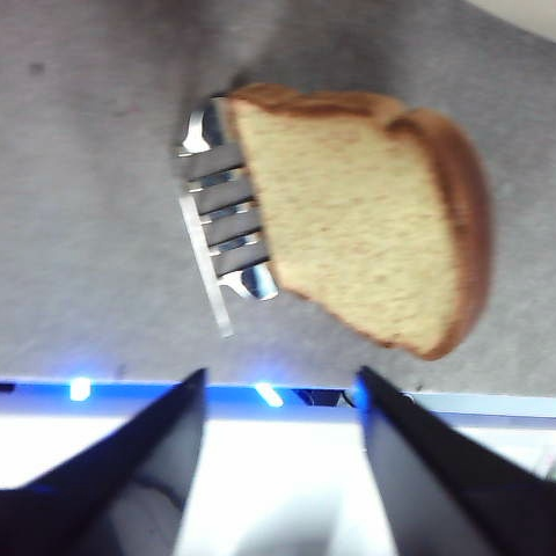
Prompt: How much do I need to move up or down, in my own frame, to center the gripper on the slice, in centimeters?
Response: up 3.3 cm

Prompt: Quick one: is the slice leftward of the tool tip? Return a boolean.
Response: false

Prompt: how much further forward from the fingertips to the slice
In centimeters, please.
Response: about 8.7 cm

